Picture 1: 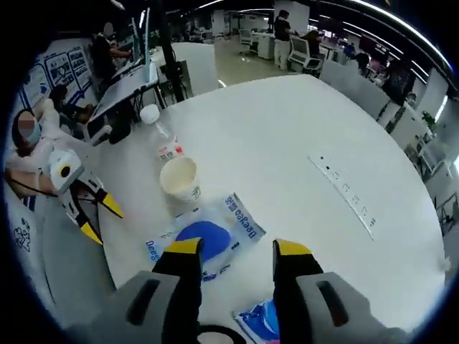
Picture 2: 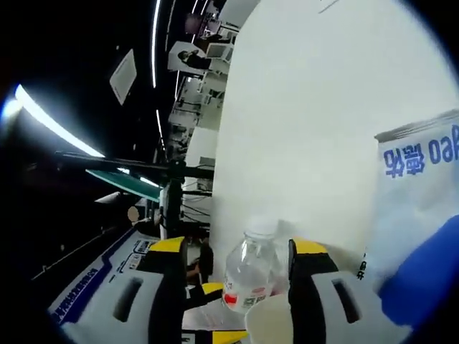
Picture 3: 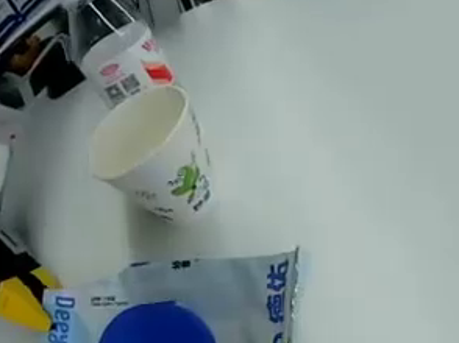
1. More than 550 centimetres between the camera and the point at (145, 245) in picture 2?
no
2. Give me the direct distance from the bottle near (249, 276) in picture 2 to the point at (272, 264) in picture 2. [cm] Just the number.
2.9
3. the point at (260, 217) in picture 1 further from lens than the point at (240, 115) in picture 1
no
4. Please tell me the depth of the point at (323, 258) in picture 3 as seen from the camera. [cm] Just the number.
18.5
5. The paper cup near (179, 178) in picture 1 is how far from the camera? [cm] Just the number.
25.6
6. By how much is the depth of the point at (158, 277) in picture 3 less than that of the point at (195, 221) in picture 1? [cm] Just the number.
6.1
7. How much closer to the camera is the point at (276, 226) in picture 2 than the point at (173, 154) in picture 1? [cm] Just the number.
10.0
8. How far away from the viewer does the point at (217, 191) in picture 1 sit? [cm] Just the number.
30.9
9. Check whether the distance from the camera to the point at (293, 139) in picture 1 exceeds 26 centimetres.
yes
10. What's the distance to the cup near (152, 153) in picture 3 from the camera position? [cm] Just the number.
17.2
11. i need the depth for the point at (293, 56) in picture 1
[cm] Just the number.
203.6
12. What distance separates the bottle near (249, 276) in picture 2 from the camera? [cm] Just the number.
12.3
